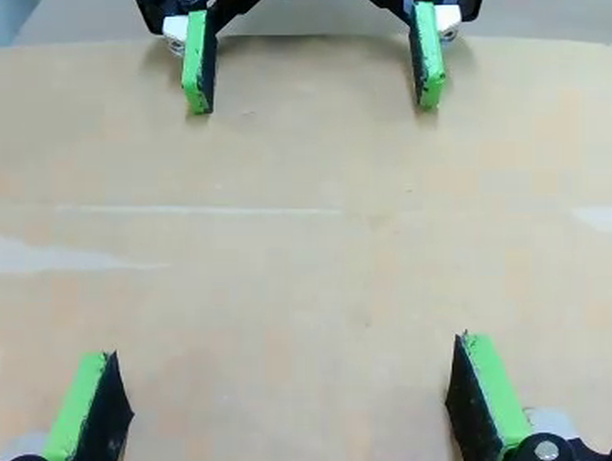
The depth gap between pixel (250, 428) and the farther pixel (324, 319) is 0.9 inches.
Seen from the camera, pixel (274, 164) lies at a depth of 8.2 inches.
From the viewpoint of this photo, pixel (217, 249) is 7.1 inches away.
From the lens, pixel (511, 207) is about 7.5 inches away.
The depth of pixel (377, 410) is 5.7 inches.
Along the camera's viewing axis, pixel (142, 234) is 7.3 inches out.
